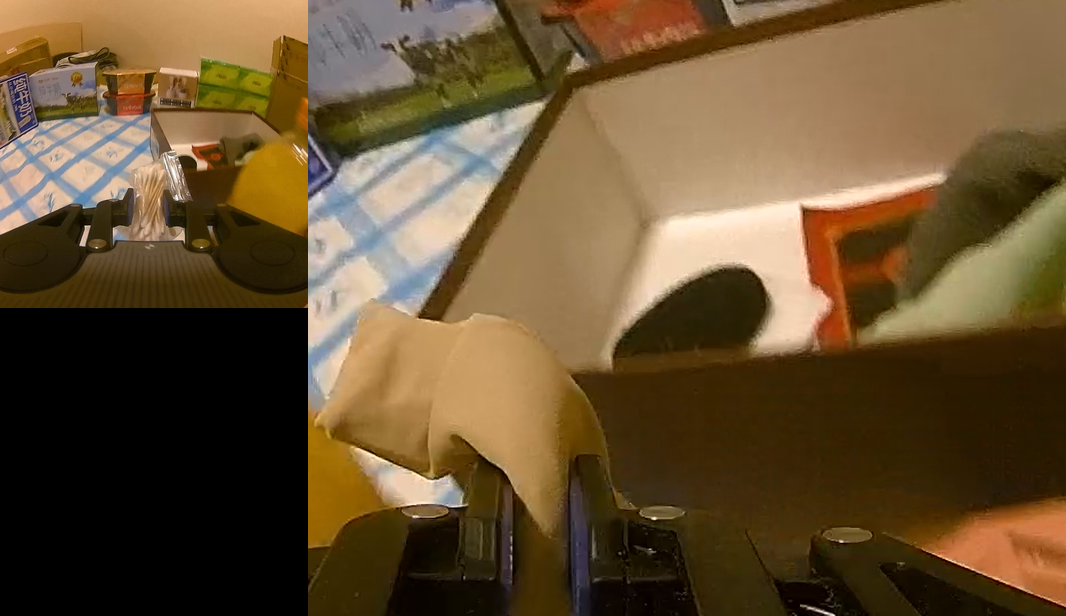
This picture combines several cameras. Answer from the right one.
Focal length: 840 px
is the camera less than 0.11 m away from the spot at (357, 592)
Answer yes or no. yes
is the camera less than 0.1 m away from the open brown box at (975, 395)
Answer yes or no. no
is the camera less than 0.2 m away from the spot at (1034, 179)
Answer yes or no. no
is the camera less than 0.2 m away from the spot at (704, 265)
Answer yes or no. no
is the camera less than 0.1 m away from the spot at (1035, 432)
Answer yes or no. no
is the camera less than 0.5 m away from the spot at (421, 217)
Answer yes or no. no
